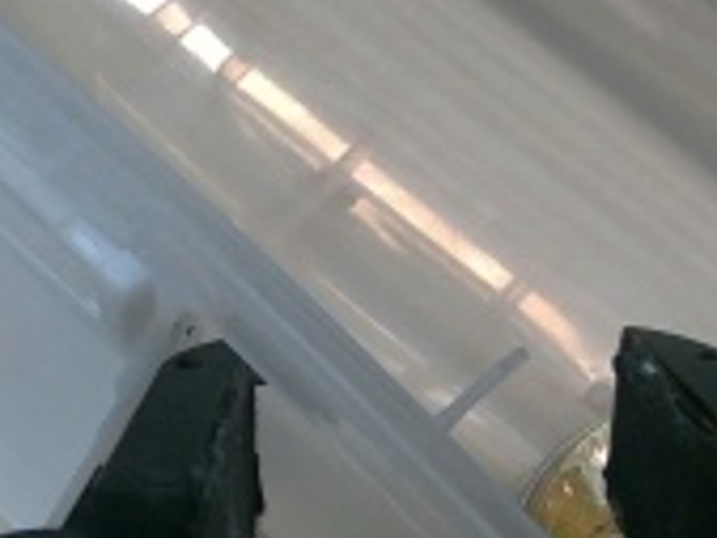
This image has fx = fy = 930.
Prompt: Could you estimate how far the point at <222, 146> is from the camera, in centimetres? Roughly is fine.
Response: The camera is 21 centimetres from the point at <222, 146>.

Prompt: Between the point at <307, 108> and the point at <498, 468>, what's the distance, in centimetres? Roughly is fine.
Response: I'd say 9 centimetres.

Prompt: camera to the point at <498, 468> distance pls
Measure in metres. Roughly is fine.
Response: 0.19 metres or so.

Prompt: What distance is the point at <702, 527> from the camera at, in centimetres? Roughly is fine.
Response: About 8 centimetres.

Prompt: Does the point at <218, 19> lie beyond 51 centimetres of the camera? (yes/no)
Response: No.

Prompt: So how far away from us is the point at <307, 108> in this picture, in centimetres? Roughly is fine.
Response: Its depth is about 22 centimetres.

